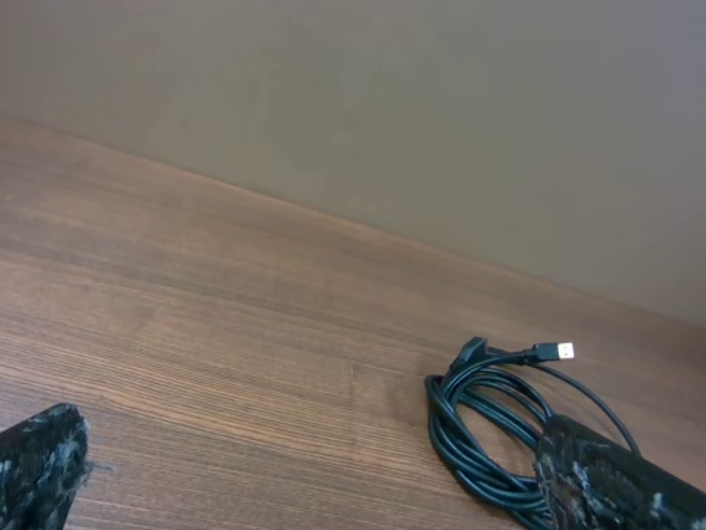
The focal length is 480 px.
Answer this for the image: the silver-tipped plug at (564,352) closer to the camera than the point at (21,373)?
No
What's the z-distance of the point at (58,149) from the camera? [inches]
20.5
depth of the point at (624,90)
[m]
0.571
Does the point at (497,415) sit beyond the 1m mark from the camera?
No
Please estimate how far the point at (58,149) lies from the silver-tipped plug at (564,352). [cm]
56.6
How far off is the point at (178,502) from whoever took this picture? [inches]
9.6
